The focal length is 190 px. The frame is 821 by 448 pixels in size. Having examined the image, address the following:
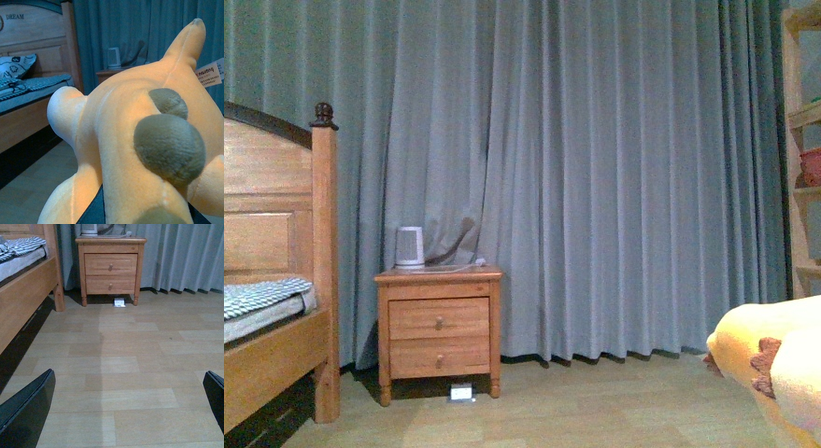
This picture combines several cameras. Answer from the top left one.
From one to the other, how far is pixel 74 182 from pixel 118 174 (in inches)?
2.47

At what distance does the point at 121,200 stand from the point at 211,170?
0.082 m

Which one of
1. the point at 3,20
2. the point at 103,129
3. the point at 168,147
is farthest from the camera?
the point at 3,20

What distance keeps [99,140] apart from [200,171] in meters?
0.041

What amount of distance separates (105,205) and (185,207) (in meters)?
0.027

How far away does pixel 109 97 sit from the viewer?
9.1 cm

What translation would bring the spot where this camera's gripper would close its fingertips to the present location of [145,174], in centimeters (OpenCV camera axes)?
(0.1, -0.3, -4.0)

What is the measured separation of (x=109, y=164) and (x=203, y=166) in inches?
1.26

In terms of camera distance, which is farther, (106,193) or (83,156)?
(83,156)

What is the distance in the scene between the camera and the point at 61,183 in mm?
121

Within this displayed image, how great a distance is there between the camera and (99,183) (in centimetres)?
11.4

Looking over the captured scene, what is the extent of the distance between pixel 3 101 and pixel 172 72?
3.253 ft

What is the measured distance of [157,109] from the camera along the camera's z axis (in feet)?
0.243

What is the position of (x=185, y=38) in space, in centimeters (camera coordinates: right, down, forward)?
(7.1, -7.0, 17.7)

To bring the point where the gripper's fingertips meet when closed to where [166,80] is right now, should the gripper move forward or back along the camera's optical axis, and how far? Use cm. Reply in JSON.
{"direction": "forward", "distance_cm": 3.8}

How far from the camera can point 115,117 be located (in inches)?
2.97

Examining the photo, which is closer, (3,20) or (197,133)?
(197,133)

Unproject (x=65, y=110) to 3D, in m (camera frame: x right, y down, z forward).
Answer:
(-0.037, -0.001, 0.150)

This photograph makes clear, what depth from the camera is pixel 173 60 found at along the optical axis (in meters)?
0.166

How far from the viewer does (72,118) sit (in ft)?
0.459

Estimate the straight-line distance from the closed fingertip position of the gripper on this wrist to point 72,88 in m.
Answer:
0.110

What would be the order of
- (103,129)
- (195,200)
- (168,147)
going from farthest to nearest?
(195,200) > (103,129) > (168,147)

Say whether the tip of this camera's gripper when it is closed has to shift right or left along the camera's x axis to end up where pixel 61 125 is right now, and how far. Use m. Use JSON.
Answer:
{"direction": "left", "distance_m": 0.049}

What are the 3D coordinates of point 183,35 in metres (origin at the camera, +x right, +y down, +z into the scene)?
(0.070, -0.074, 0.179)

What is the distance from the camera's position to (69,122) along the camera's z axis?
0.140m

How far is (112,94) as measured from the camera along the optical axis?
0.297ft

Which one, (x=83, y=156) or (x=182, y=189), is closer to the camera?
(x=182, y=189)
